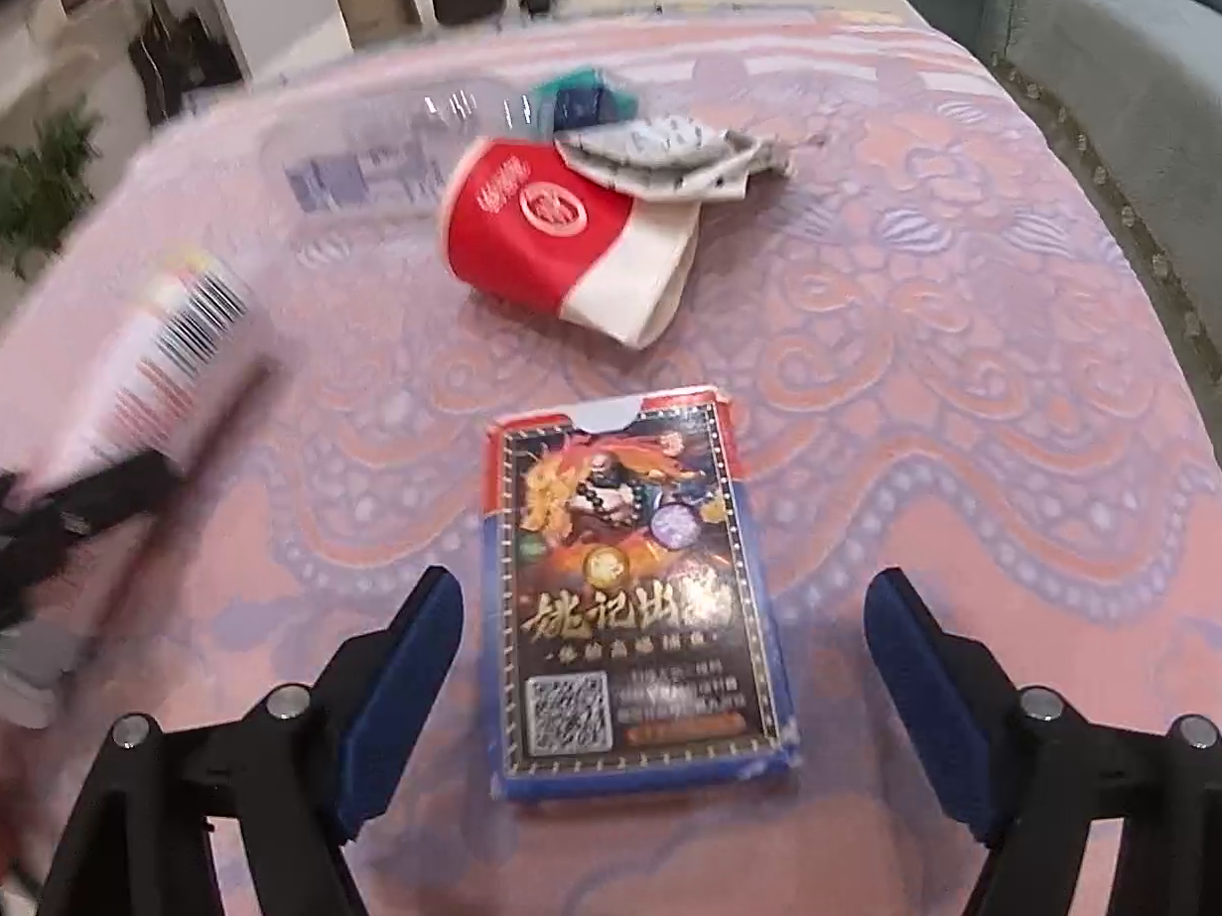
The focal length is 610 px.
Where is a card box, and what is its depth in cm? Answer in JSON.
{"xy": [642, 601], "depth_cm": 11.8}
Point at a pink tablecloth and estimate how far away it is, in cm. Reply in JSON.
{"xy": [970, 413], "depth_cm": 15.6}
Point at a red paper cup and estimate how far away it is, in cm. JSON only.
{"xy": [563, 234], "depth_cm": 16.6}
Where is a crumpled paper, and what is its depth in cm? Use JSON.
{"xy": [672, 155], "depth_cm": 17.6}
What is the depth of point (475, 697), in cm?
12.4
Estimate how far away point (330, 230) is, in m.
0.241
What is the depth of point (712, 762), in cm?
9.9
